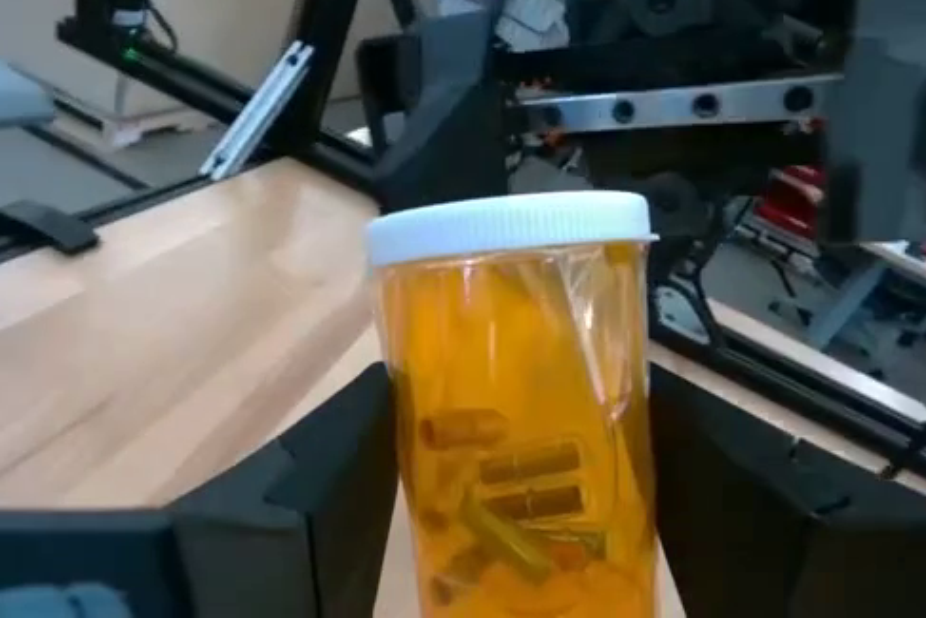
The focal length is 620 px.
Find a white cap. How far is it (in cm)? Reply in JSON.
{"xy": [514, 221], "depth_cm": 8.6}
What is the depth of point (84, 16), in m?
0.623
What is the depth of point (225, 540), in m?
0.041
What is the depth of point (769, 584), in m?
0.064
